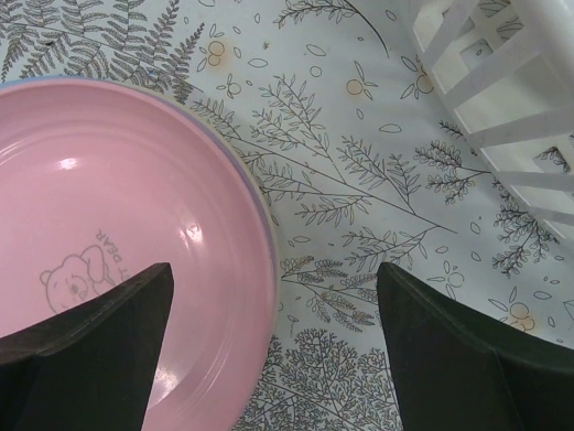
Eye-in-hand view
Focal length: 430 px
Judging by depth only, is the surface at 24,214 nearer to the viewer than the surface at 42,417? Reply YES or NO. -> NO
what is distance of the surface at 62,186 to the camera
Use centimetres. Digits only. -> 21.6
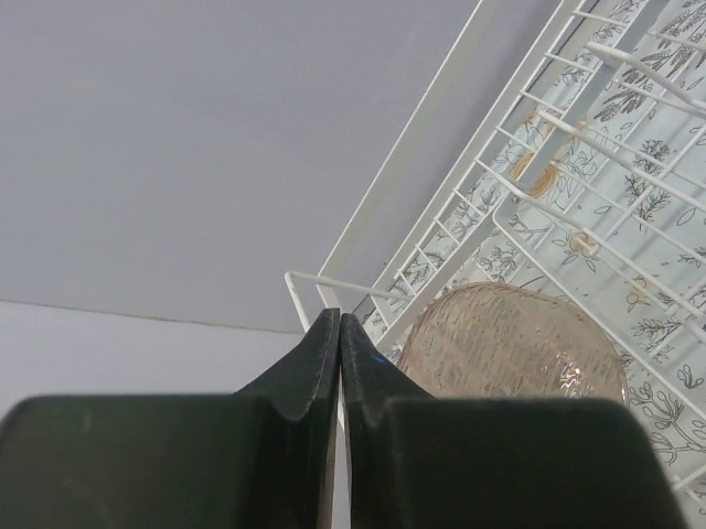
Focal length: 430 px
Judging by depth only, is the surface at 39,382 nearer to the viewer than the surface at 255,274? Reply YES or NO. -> YES
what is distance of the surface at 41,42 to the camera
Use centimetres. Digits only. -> 23.4
